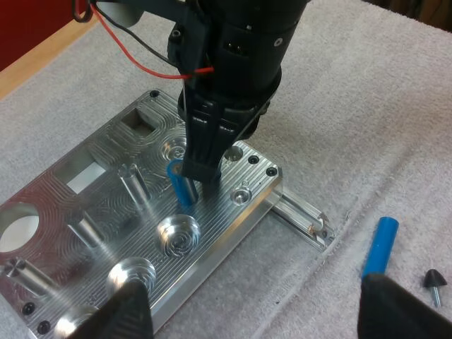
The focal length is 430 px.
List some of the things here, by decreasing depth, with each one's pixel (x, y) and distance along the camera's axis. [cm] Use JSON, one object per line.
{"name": "blue cylinder", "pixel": [378, 256], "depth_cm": 38.8}
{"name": "metal block with holes", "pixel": [107, 215], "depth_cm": 38.7}
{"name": "black cone-tipped screw", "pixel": [433, 280], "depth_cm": 37.3}
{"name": "blue cylinder", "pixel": [186, 193], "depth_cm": 37.0}
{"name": "metal peg", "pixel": [131, 176], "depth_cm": 35.8}
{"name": "metal peg", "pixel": [84, 227], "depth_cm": 34.5}
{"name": "metal peg", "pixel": [21, 271], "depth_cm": 32.0}

